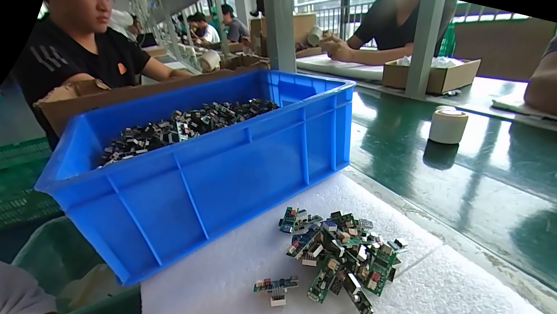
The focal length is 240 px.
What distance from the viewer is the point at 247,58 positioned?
64.8 centimetres

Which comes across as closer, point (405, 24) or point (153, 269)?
point (153, 269)

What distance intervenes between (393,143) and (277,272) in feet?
1.266

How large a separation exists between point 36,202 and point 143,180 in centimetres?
201.5

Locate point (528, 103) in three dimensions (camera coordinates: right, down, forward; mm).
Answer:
(614, -131, 579)

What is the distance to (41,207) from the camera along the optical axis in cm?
155.5

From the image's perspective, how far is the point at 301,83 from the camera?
0.388 meters

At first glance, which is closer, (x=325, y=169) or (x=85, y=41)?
(x=325, y=169)

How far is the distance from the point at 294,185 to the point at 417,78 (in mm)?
595

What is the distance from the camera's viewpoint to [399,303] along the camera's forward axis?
0.614ft

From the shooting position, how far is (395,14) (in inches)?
41.34

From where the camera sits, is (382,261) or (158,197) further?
(158,197)

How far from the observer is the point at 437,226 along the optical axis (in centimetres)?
28.8

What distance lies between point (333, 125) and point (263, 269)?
0.671 feet

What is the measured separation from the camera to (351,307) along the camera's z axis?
0.190m

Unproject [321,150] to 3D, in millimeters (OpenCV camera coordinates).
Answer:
(66, -10, 360)

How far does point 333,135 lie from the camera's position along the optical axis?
1.115 ft

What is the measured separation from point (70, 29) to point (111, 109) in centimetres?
68.2

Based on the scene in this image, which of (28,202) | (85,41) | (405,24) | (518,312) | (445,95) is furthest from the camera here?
(28,202)

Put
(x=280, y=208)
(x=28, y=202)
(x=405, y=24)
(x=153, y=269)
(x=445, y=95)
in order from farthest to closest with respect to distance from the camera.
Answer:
(x=28, y=202) > (x=405, y=24) > (x=445, y=95) > (x=280, y=208) > (x=153, y=269)

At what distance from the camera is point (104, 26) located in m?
0.813

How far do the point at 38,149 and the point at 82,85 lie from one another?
6.454 feet

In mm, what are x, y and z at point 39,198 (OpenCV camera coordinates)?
(-1560, 269, 1541)
